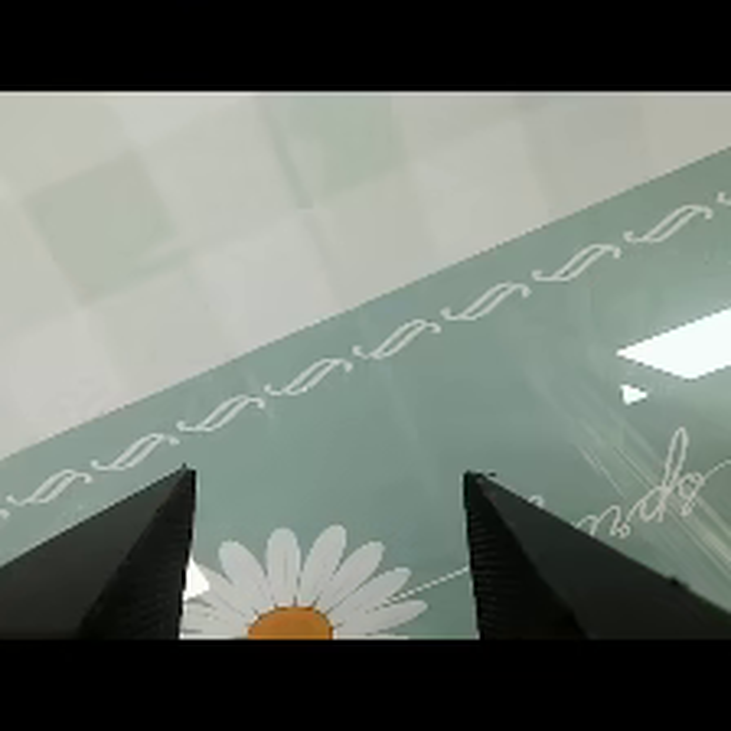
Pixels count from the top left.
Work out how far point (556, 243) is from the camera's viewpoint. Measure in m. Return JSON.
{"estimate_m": 0.276}

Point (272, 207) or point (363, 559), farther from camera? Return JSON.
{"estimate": "point (363, 559)"}

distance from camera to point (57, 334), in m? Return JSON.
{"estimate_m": 0.264}

